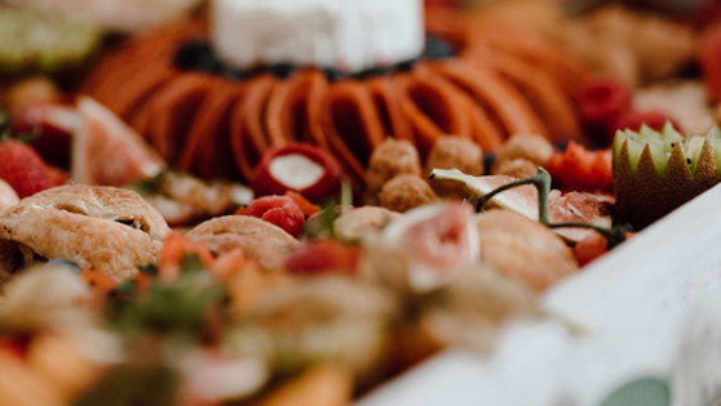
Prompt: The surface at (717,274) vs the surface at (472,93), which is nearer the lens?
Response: The surface at (717,274).

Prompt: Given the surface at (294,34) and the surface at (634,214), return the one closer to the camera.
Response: The surface at (634,214).

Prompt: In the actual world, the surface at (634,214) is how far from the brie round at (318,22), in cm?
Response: 18.4 cm.

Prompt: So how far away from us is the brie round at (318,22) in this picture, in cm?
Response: 64.5 cm.

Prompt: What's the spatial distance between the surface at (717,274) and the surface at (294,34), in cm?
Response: 23.6 cm.

